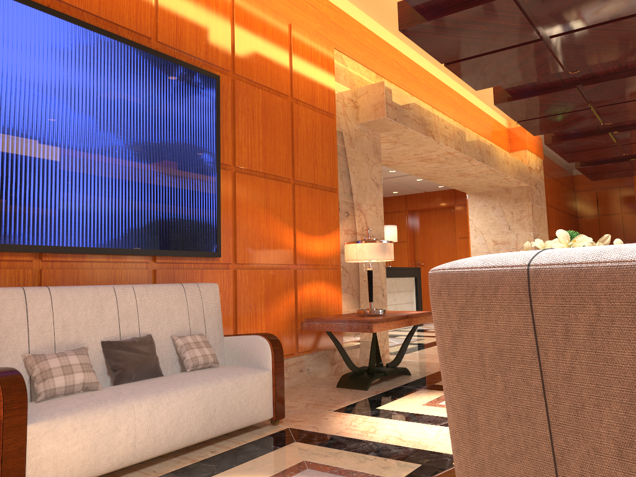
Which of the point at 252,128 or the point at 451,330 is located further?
the point at 252,128

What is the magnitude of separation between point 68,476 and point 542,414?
2.34 metres

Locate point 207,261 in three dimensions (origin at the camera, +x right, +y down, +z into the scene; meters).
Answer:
(-0.84, 0.34, 4.20)

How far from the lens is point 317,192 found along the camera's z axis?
5483 mm

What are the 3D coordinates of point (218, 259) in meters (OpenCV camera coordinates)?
(-0.77, 0.34, 4.29)

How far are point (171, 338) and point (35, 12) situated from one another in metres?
2.09

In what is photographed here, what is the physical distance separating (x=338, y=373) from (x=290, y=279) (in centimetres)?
123

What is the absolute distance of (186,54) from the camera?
13.9ft

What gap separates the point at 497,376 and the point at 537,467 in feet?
0.43

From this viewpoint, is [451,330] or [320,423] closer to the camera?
[451,330]

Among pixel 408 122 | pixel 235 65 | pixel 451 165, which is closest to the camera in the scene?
pixel 235 65

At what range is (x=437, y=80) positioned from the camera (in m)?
8.48

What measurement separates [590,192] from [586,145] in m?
7.49

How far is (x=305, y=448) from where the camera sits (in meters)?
3.08

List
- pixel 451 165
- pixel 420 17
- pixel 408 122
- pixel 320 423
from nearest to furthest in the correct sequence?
pixel 320 423
pixel 420 17
pixel 408 122
pixel 451 165

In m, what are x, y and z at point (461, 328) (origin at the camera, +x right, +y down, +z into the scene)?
(0.22, 0.18, 0.86)

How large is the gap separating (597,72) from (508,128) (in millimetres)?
4797

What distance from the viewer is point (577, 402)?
28.3 inches

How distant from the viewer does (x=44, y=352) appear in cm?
280

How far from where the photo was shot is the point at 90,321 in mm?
3041

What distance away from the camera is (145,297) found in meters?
3.38

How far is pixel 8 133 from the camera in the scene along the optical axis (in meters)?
3.01

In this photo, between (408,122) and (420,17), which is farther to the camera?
(408,122)
